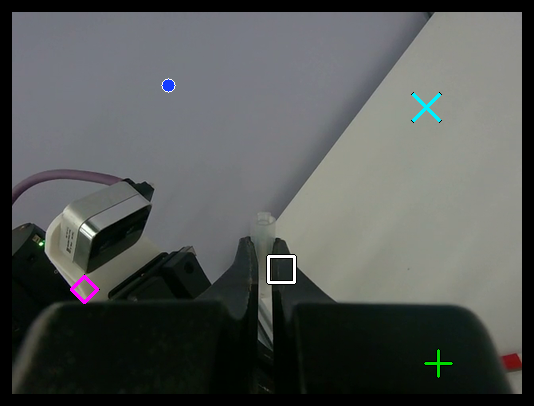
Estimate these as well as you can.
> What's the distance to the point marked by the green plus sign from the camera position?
about 3.0 cm
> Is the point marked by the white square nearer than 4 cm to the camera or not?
nope
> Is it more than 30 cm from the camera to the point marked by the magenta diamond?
nope
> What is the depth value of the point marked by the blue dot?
about 52.5 cm
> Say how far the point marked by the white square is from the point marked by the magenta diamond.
about 14.3 cm
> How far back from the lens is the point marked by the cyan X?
about 52.2 cm
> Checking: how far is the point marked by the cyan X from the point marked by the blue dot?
about 43.6 cm
